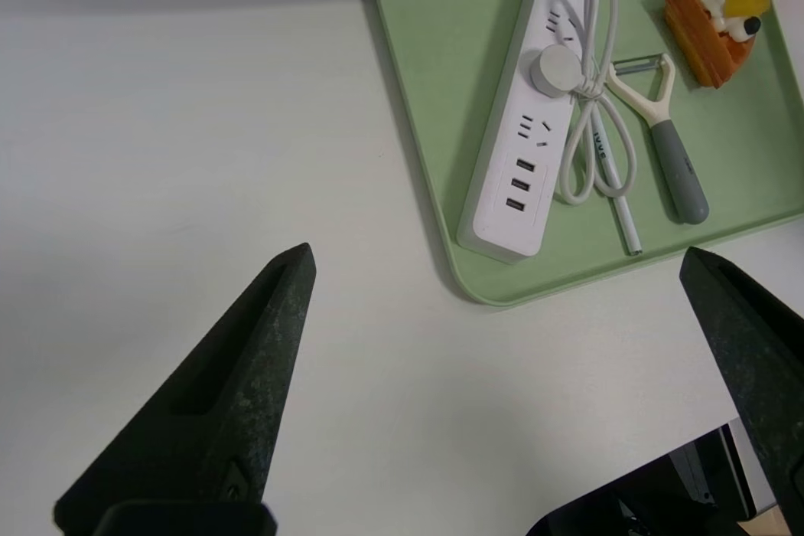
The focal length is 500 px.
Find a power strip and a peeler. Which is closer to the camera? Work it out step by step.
Power strip: at (519, 159), depth ≈ 31.7 cm
Peeler: at (655, 109), depth ≈ 39.0 cm
Compare the depths: 31.7 < 39.0
Answer: power strip
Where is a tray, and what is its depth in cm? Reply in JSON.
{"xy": [743, 123], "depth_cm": 43.7}
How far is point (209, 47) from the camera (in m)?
0.293
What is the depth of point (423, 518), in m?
0.300
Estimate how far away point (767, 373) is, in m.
0.091
